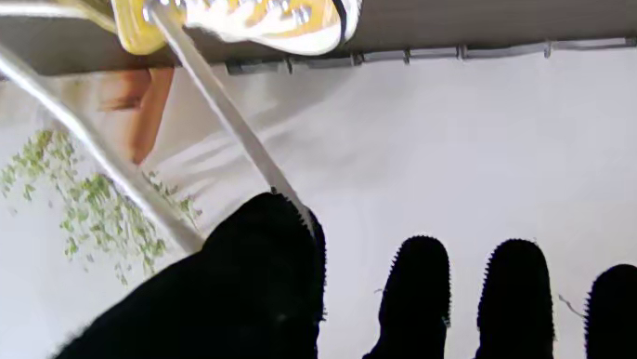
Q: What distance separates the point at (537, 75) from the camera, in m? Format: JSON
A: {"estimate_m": 0.417}
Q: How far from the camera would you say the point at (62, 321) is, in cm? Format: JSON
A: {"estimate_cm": 55.4}
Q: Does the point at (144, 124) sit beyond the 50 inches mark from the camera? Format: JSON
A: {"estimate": false}
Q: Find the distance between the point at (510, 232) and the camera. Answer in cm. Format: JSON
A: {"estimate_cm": 41.4}
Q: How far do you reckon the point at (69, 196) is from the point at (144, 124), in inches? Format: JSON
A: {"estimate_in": 4.4}
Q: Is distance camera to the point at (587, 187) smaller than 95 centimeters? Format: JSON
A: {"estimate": true}
